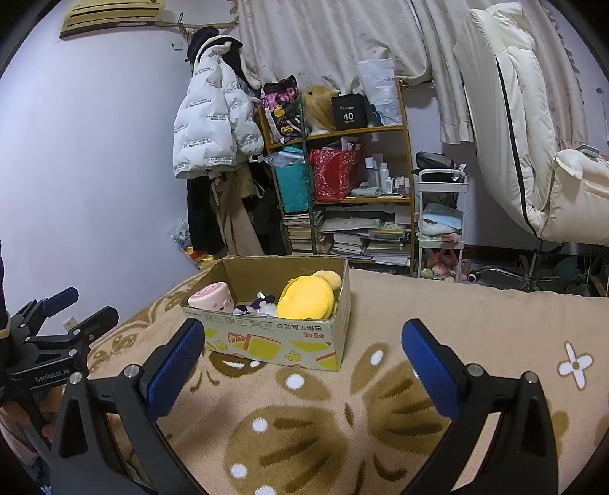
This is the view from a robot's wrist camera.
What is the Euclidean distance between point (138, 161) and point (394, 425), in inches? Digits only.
59.9
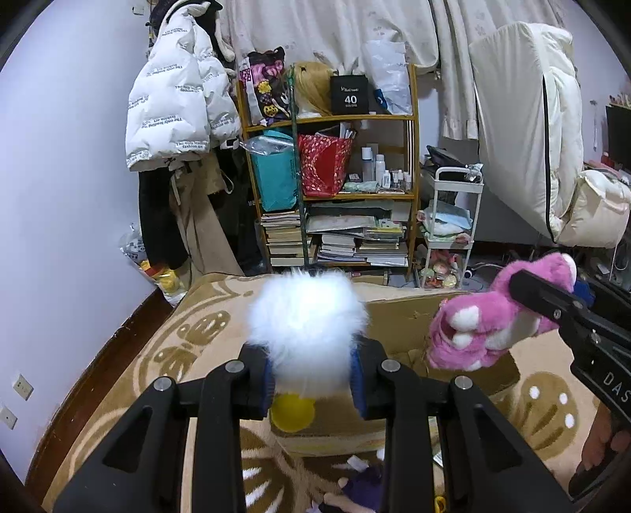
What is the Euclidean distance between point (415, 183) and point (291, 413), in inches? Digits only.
37.5
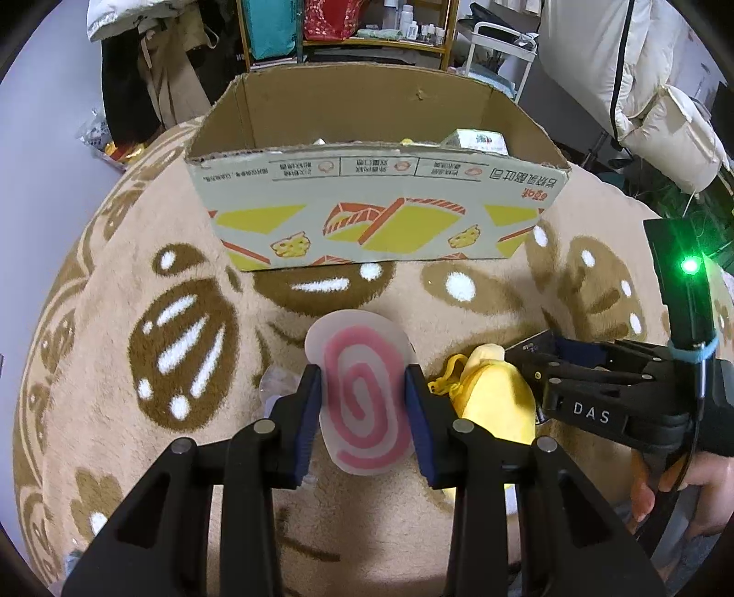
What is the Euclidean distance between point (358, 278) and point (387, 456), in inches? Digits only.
5.5
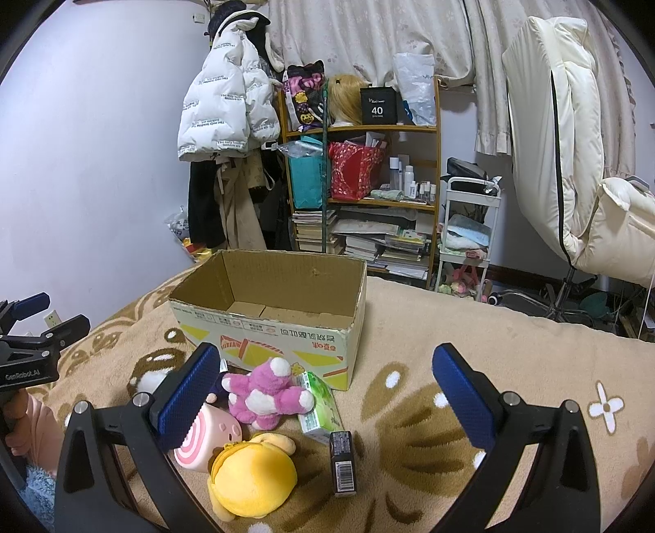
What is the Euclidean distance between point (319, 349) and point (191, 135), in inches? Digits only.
37.1
